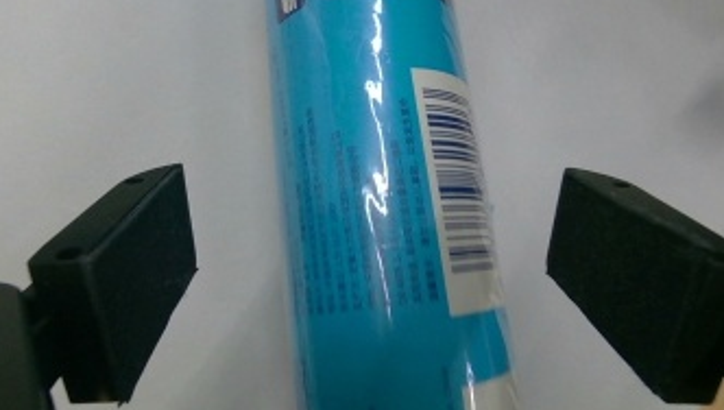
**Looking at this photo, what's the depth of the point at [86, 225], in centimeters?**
7.4cm.

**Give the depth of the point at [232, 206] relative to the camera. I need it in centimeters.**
16.8cm.

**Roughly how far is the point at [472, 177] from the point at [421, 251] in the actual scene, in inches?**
1.0in.

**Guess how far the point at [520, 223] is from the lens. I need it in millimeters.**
171mm.

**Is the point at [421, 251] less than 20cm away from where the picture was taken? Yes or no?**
Yes.

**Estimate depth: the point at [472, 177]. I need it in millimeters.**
121mm.

